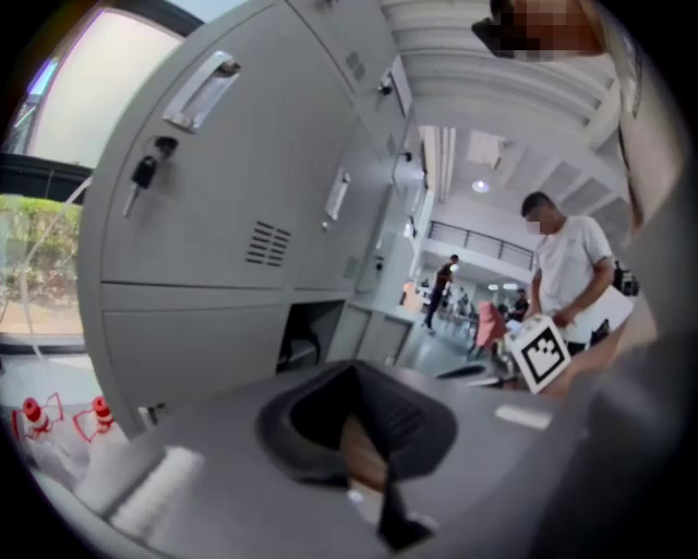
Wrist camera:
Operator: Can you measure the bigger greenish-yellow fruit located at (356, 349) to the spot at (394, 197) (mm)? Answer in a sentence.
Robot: This image doesn't seem to have a bigger greenish-yellow fruit in it.
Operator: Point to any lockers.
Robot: (219, 209)
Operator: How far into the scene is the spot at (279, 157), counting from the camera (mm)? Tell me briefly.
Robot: Approximately 189 millimeters.
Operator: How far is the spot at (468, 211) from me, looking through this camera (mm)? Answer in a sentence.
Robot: The camera is 4866 millimeters from the spot at (468, 211).
